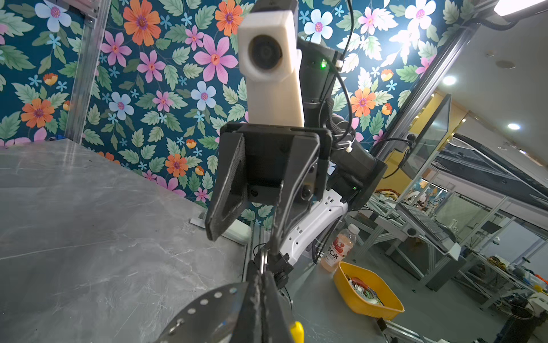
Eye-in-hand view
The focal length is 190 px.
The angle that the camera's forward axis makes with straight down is 75 deg.
